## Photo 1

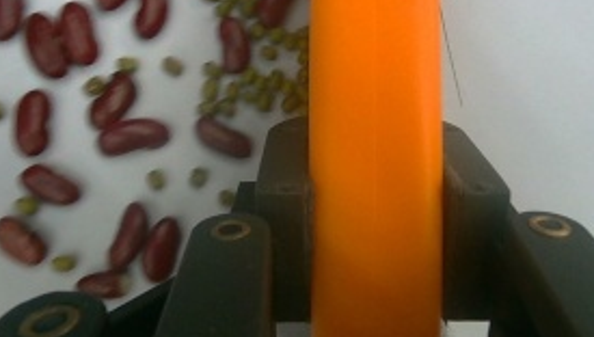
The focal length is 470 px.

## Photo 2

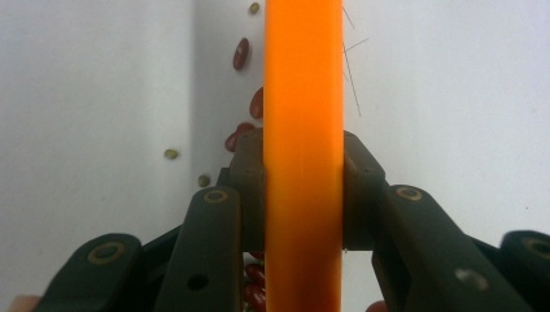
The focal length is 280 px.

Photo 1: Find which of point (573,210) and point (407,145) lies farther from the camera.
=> point (573,210)
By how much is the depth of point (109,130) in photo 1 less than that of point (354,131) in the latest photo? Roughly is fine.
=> 3 centimetres
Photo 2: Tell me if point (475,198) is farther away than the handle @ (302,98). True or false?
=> true
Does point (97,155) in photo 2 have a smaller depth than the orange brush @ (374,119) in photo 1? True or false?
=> false
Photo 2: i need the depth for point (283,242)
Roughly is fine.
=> approximately 7 centimetres
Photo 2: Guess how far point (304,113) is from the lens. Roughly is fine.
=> approximately 7 centimetres
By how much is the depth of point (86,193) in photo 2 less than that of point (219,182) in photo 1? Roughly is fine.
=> 2 centimetres
